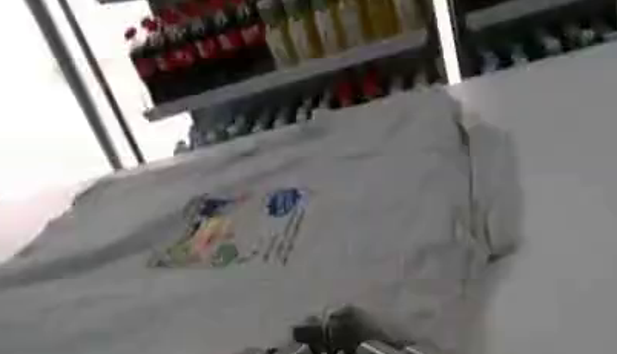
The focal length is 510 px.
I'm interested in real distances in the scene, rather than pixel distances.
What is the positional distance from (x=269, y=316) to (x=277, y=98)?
1.440 m

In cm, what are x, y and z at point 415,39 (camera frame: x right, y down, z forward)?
(27.9, -35.8, 136.7)

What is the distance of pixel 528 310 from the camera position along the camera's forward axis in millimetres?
285

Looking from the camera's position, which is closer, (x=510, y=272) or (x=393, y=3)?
(x=510, y=272)

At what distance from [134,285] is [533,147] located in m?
0.379

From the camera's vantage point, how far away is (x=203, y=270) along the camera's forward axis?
0.440m

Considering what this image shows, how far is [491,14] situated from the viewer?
4.227 ft

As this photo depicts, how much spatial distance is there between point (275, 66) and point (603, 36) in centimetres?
86.0

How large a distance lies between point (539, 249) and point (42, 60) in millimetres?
2550

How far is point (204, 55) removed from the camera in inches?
60.15

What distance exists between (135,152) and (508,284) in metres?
1.450

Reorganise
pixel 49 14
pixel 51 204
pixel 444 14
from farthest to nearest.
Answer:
pixel 49 14
pixel 444 14
pixel 51 204

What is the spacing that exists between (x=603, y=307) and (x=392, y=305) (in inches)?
4.72

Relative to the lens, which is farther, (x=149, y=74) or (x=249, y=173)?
(x=149, y=74)

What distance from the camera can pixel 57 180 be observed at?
2687mm

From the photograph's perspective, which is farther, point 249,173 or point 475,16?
point 475,16

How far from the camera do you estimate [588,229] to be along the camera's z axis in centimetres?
33.5

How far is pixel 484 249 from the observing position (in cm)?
34.4

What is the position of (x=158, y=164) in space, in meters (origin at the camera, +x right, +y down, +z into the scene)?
(-0.233, -0.018, 0.799)

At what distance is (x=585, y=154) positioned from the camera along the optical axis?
0.420 m

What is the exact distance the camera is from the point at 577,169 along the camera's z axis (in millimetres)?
402

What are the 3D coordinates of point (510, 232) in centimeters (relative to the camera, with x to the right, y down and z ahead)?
(14.3, 3.9, 35.6)

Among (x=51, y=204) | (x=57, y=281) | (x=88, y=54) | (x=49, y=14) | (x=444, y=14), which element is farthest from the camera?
(x=49, y=14)
